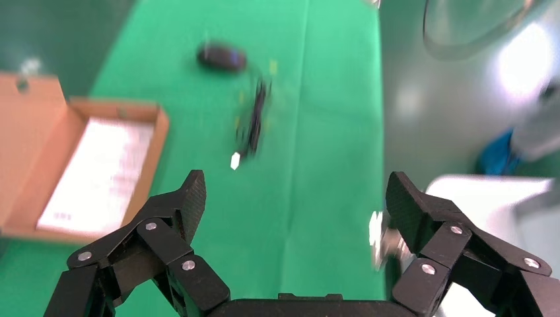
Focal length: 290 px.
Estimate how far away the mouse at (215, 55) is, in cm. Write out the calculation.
True span ~ 9.8 cm
Endpoints: (197, 52), (246, 61)
Span in pixels = sqrt((246 - 197)**2 + (61 - 52)**2) = 50 px
Distance from the camera = focal length * true span / span in pixels = 290 * 9.8 / 50 = 56.8 cm
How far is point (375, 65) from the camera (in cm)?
57.6
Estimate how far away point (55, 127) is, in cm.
47.3
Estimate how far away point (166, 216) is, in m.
0.11
